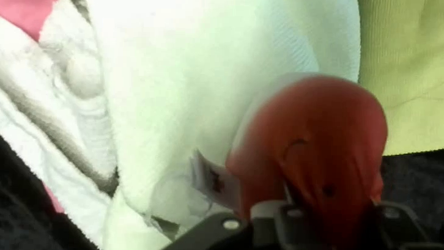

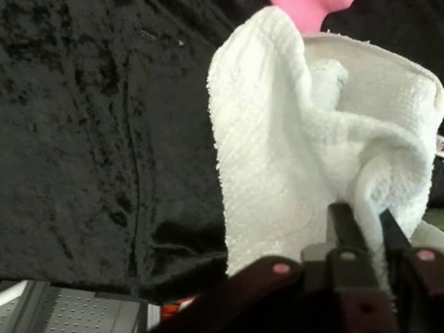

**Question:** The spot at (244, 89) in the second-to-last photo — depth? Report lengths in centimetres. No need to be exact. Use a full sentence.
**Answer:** The depth at the spot at (244, 89) in the second-to-last photo is 22 centimeters.

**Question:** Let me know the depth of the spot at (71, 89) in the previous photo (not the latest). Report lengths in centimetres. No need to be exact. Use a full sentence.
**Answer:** The photo places the spot at (71, 89) in the previous photo (not the latest) at a depth of 25 centimeters.

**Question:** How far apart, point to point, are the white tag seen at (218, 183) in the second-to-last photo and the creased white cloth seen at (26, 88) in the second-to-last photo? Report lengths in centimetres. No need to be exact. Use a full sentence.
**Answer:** The segment joining the white tag seen at (218, 183) in the second-to-last photo and the creased white cloth seen at (26, 88) in the second-to-last photo has a length of 15 centimeters.

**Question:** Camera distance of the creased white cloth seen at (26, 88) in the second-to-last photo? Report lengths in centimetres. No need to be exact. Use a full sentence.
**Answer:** From where the picture was taken, the creased white cloth seen at (26, 88) in the second-to-last photo is about 26 centimeters away.

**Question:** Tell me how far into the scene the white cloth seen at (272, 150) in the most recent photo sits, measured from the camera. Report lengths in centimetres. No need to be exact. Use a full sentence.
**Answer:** In camera coordinates, the white cloth seen at (272, 150) in the most recent photo has a depth of 18 centimeters.

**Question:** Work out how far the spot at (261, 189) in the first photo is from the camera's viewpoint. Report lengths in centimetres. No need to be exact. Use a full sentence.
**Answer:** The range from the camera to the spot at (261, 189) in the first photo is 15 centimeters.

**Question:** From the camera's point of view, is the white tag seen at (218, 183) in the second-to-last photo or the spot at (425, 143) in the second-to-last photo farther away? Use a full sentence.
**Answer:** Measured from the camera, the farther of the spot at (425, 143) in the second-to-last photo and the white tag seen at (218, 183) in the second-to-last photo is the spot at (425, 143) in the second-to-last photo.

